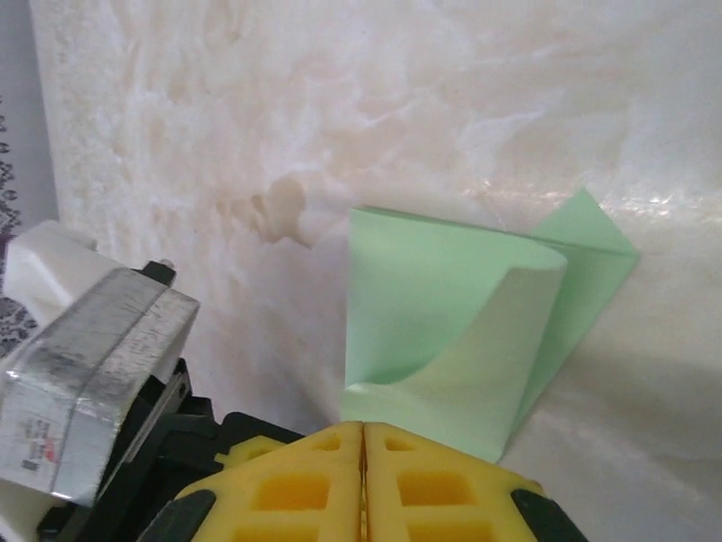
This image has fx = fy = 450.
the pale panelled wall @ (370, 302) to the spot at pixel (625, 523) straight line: Not in this picture.
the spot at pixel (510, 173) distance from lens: 10.4 cm.
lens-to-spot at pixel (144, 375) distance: 9.4 cm.
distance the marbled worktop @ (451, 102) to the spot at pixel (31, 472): 13.4 cm.
